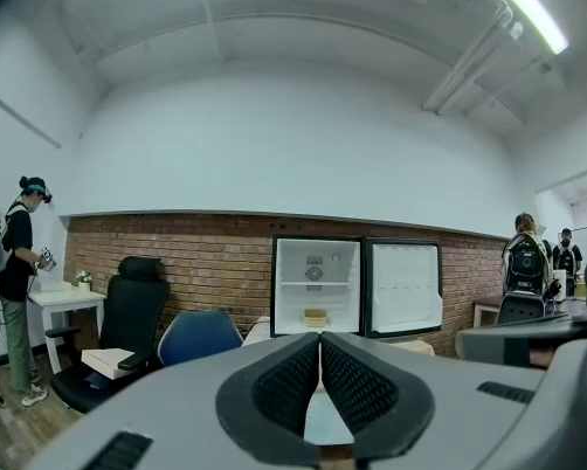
The range from the camera to the small fridge at pixel (316,288) is 98 centimetres.
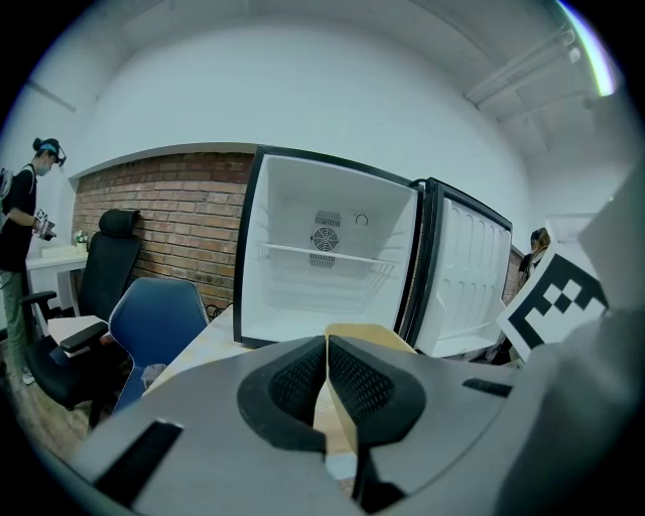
The range from the camera to the surface at (249,327) is 34 centimetres.
